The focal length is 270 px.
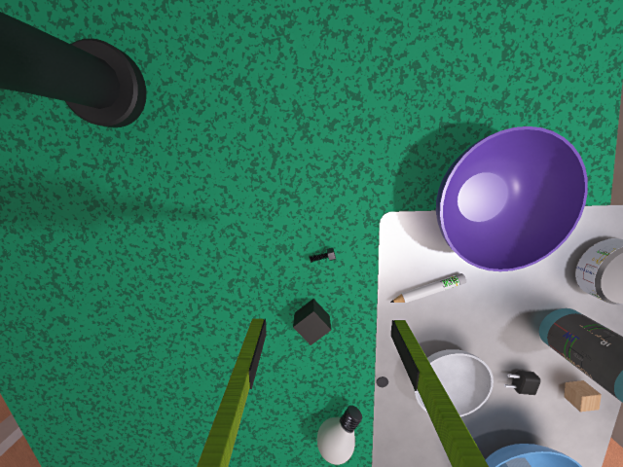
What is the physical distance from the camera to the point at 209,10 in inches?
12.10

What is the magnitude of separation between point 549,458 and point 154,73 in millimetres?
826

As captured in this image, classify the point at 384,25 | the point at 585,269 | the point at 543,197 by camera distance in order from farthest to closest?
the point at 585,269, the point at 543,197, the point at 384,25

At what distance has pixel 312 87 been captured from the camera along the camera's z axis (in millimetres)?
327

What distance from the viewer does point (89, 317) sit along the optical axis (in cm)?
40.3

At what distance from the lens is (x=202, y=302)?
0.397 meters

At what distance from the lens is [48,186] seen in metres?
0.355

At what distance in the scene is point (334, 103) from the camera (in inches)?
13.07

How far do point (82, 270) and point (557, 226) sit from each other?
620mm

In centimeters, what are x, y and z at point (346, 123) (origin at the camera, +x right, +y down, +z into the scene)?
(4.3, -13.6, 33.8)

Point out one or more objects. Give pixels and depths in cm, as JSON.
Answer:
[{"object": "bowl", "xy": [512, 198], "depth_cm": 35.6}, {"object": "plug", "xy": [525, 382], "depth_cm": 41.1}, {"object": "coin", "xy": [382, 381], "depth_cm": 43.1}, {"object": "bulb", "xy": [339, 436], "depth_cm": 40.3}, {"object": "cube", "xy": [311, 321], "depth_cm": 36.5}, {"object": "bolt", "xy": [323, 256], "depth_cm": 36.9}]

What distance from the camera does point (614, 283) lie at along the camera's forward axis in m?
0.354

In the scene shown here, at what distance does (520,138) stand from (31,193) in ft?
1.985

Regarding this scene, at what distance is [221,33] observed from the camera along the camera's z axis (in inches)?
12.32

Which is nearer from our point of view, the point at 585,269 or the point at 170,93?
the point at 170,93

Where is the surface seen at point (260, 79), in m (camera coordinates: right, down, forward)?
(-0.061, -0.183, 0.325)

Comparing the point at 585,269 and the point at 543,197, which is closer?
the point at 543,197

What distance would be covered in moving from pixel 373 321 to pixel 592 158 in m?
0.355
